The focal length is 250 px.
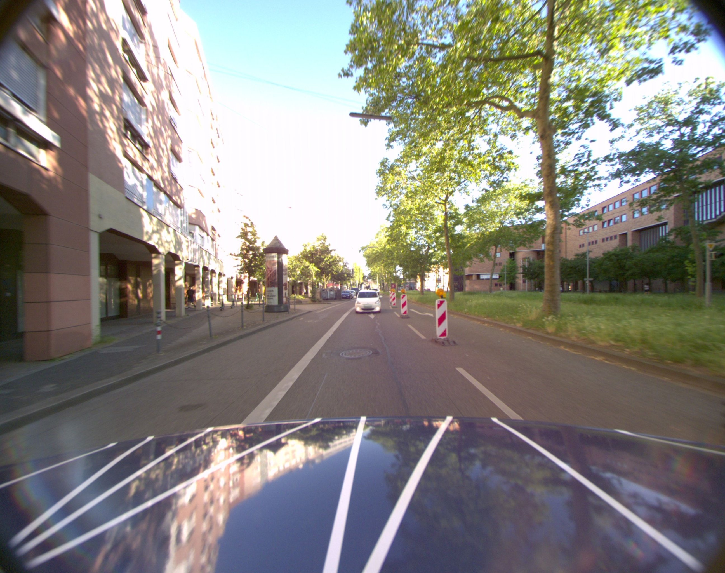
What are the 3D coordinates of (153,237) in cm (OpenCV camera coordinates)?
(-892, -221, 1079)

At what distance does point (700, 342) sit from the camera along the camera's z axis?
4.76 m

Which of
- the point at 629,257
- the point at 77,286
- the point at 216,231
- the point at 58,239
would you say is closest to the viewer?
the point at 58,239

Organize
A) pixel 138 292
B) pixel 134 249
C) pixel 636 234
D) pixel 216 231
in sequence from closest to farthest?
pixel 134 249
pixel 138 292
pixel 216 231
pixel 636 234

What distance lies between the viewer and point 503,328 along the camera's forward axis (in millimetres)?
8837

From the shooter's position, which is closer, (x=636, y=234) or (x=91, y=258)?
(x=91, y=258)

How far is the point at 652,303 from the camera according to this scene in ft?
47.6

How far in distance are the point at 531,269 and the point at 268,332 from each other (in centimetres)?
5080

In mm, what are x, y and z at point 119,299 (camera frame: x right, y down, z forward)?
(-12818, 523, 13348)

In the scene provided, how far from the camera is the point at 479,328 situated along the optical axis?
9.88 metres

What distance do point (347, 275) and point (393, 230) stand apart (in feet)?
125

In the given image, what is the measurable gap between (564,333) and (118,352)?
12187 millimetres

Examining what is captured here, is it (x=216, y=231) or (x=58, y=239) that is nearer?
(x=58, y=239)

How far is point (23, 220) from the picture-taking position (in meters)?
5.21

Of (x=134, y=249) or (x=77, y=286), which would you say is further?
(x=134, y=249)

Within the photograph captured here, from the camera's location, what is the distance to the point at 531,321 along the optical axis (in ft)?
30.3

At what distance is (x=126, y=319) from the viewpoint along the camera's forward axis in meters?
13.5

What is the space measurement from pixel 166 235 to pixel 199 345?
25.1 ft

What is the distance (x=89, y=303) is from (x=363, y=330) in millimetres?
8196

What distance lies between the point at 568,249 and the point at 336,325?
279 feet

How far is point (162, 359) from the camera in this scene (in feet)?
20.4

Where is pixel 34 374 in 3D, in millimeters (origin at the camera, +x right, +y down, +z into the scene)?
(-6513, 1672, 5033)

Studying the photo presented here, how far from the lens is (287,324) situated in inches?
516
